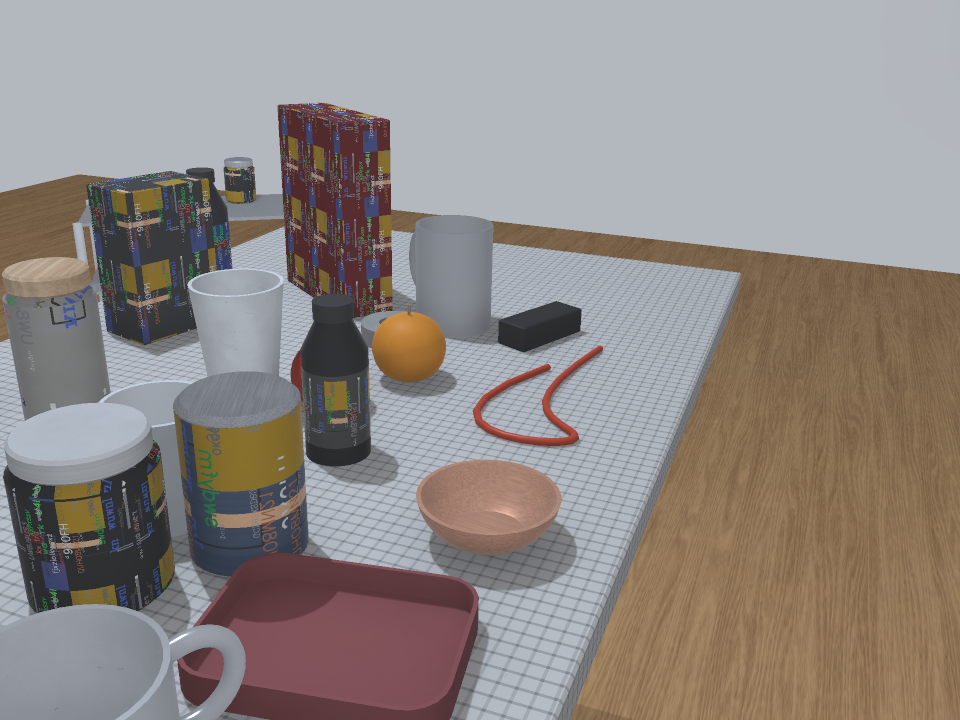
Of the tray at (339, 640) and the bowl at (488, 505), which is a longer way from the camera?
Answer:
The bowl
I'm trying to tell which is farther from the camera, the point at (255, 228) or the mug at (453, 272).
Answer:
The point at (255, 228)
Could you check which is nearer to the camera, the point at (824, 635) or the point at (402, 547)?
Answer:
The point at (402, 547)
From the camera's point of view, is the point at (285, 126) more than 510 millimetres away? Yes or no?
Answer:
Yes
Give me the depth of the point at (462, 318).
Answer:
940 millimetres
I want to know how far the point at (97, 400) is from the camera.
Answer:
684 millimetres
